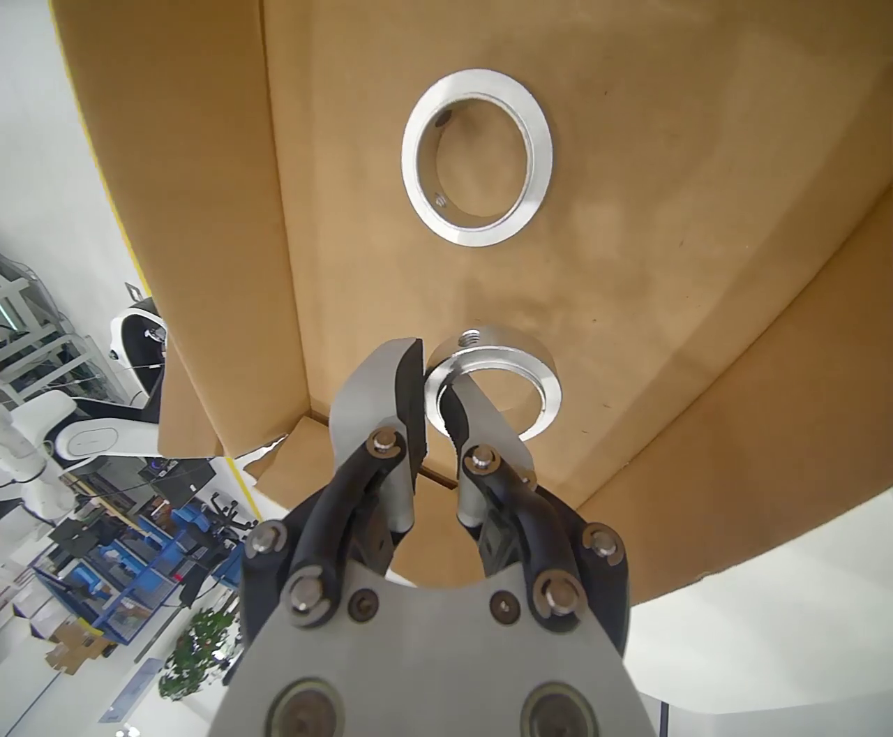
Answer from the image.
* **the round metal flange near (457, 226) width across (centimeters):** 4.8
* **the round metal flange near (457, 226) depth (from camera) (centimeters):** 11.7
